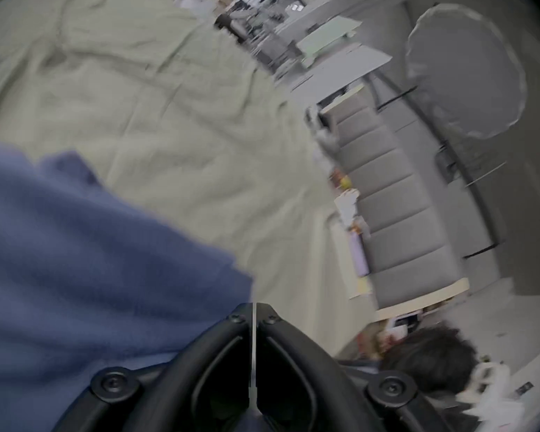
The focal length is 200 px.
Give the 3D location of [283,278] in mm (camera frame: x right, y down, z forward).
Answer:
(18, 81, 248)

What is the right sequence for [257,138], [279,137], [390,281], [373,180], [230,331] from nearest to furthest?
[230,331], [257,138], [279,137], [390,281], [373,180]

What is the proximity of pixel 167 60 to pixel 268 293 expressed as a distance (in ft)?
1.209

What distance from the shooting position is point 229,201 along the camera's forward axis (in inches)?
8.58

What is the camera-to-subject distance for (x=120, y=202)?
114 mm

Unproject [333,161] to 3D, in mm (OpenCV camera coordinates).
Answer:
(311, -264, 916)

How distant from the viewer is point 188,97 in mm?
228

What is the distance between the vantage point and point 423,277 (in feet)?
2.078

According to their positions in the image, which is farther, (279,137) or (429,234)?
(429,234)

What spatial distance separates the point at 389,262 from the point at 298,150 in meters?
0.604

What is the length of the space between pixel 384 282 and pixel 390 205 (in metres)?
0.329

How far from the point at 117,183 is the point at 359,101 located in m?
1.225

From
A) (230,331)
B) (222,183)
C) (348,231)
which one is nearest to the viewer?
(230,331)

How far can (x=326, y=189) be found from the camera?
1.955ft

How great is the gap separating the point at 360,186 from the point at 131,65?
91.7 cm

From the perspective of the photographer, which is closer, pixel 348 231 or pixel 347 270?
pixel 347 270

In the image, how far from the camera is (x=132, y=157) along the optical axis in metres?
0.135

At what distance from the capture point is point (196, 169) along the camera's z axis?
19.4 cm

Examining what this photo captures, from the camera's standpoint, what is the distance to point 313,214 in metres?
0.420

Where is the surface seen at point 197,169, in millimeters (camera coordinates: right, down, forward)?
(-76, -50, 196)

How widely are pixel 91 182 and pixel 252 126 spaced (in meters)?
0.305

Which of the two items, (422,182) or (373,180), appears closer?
(422,182)

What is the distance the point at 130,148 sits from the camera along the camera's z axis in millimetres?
136
